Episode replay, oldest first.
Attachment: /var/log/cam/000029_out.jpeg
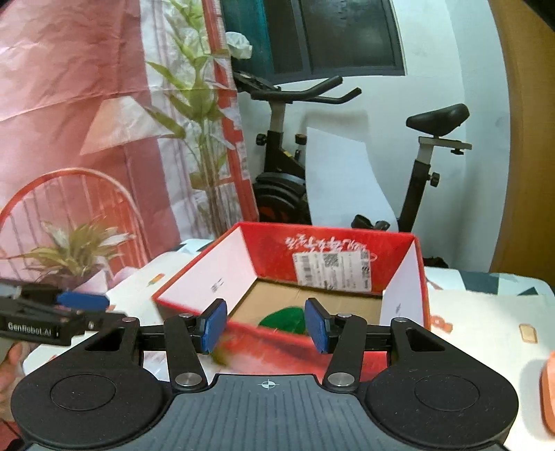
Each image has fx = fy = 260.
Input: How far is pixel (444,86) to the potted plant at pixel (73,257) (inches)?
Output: 55.9
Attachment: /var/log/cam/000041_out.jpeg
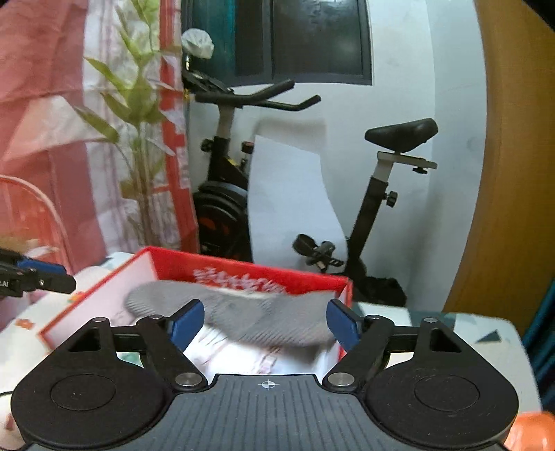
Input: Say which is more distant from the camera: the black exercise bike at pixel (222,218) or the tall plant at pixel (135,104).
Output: black exercise bike
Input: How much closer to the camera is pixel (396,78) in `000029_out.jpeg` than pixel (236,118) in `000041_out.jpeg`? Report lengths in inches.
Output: 10.8
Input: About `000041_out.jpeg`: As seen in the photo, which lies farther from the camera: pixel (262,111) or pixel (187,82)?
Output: pixel (262,111)
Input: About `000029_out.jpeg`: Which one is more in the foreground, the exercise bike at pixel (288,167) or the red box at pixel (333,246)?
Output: red box
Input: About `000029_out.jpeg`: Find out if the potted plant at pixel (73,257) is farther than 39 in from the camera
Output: No.
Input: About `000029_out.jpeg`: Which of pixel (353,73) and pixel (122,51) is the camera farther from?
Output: pixel (353,73)
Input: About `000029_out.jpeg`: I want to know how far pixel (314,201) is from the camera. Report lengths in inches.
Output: 37.4
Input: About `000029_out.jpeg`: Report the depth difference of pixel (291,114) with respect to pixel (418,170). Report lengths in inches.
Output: 16.0
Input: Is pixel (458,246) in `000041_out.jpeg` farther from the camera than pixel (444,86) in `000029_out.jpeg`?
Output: No.
